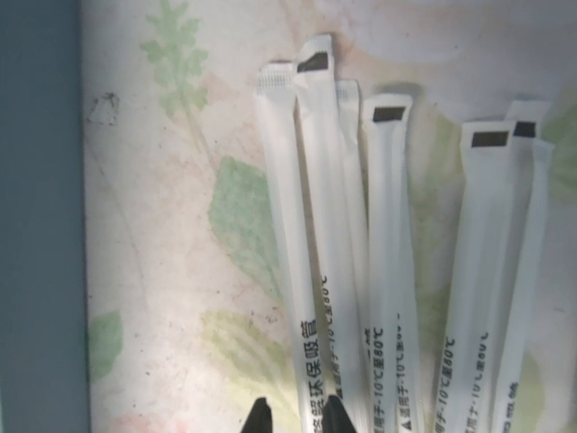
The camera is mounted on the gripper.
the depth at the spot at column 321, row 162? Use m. The spot at column 321, row 162 is at a depth of 0.106 meters.
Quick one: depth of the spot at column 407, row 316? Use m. The z-distance from the camera to the spot at column 407, row 316 is 0.109 meters.
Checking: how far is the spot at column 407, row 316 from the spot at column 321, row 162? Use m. The distance of the spot at column 407, row 316 from the spot at column 321, row 162 is about 0.063 meters.
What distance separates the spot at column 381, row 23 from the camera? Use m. Looking through the camera, the spot at column 381, row 23 is about 0.103 meters away.
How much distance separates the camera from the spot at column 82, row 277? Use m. The distance between the lens and the spot at column 82, row 277 is 0.110 meters.
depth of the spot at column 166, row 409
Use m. The distance from the camera to the spot at column 166, row 409 is 0.116 meters.
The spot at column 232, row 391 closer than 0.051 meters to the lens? No.
